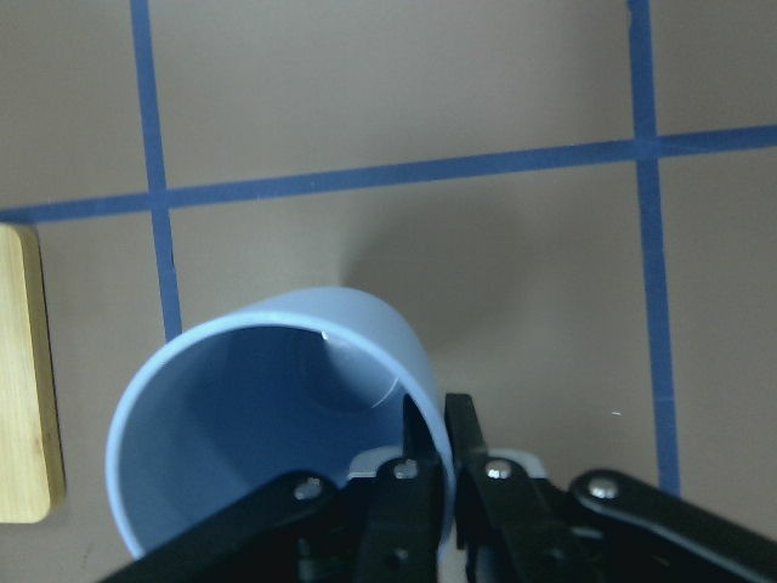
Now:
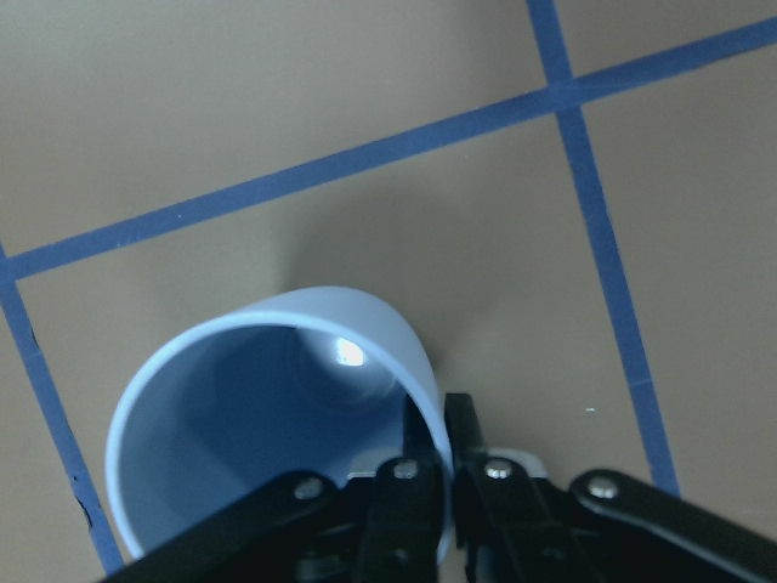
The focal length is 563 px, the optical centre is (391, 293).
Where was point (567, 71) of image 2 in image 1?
[653, 129]
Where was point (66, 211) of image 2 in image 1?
[222, 162]
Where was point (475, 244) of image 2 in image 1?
[547, 255]
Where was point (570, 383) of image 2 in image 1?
[602, 386]
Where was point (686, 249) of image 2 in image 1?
[724, 295]
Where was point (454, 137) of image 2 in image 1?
[548, 165]
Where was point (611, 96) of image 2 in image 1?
[685, 156]
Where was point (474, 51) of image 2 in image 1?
[579, 99]
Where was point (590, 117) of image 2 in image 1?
[664, 170]
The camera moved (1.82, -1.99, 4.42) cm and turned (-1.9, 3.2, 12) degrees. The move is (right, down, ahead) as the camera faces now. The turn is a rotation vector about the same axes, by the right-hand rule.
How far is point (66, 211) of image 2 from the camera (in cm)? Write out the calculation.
Same point in image 1: (222, 162)
Lens distortion: small
Without the rotation = (222, 162) rotated by (1.9, -3.2, -12) degrees = (160, 182)
Shift in x = 160 - 66 = 94 px
Pixels from centre = 160 - 391 = -231 px
Depth = (focal length * move right - pixels from centre * move ahead) / shift = (563 * 1.82 - (-231) * 4.42) / 94 = (1024.66 - (-1021.02)) / 94 = 2045.68 / 94 = 21.8 cm
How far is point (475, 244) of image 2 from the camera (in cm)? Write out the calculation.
Same point in image 1: (547, 255)
Lens distortion: small
Without the rotation = (547, 255) rotated by (1.9, -3.2, -12) degrees = (501, 209)
Shift in y = 209 - 244 = -35 px
Pixels from centre = 209 - 293 = -84 px
Depth = (focal length * move down - pixels from centre * move ahead) / shift = (563 * (-1.99) - (-84) * 4.42) / (-35) = (-1120.37 - (-371.28)) / (-35) = -749.09 / (-35) = 21.4 cm
